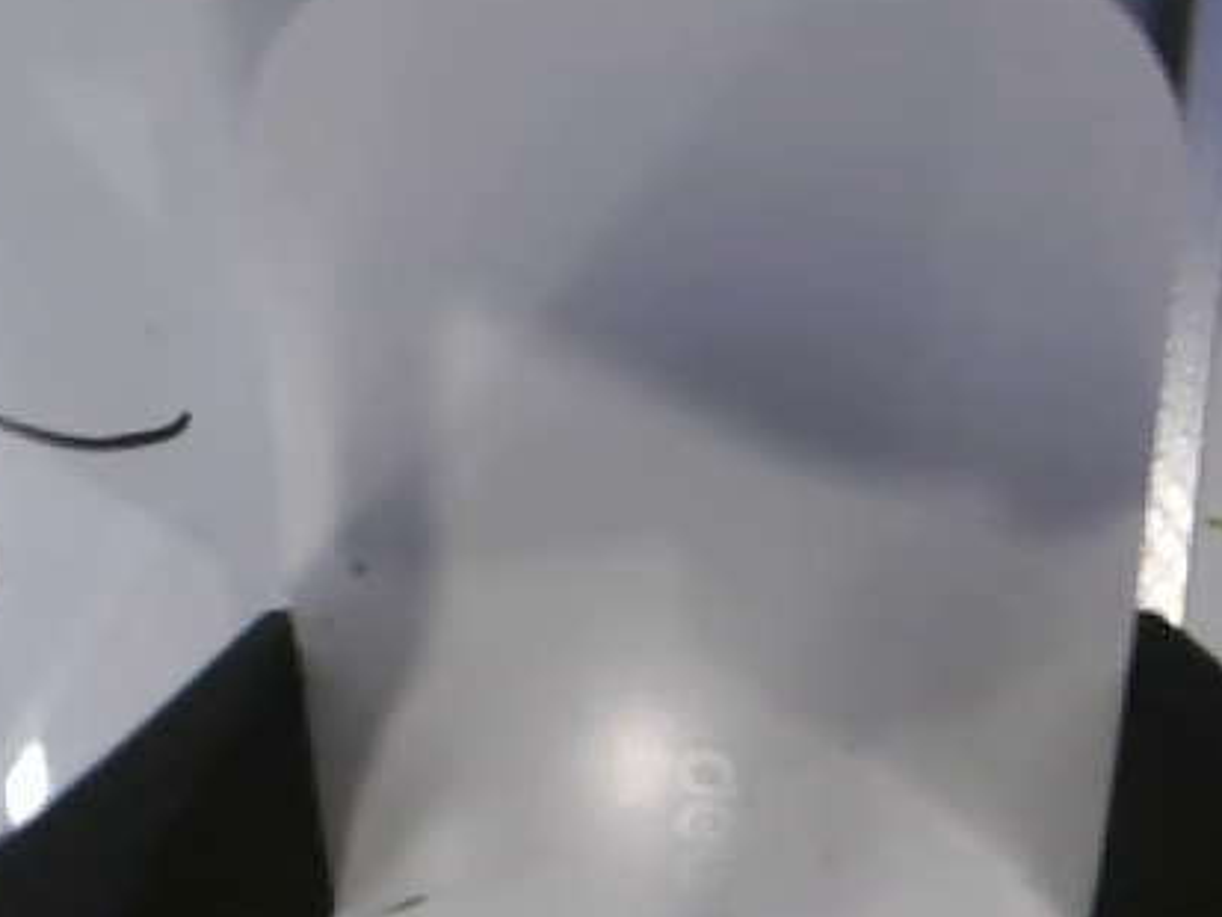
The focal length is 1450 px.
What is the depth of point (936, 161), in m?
0.093
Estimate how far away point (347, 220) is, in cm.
9.7
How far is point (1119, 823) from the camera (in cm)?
10.8
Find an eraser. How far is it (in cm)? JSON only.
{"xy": [714, 486], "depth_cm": 10.1}
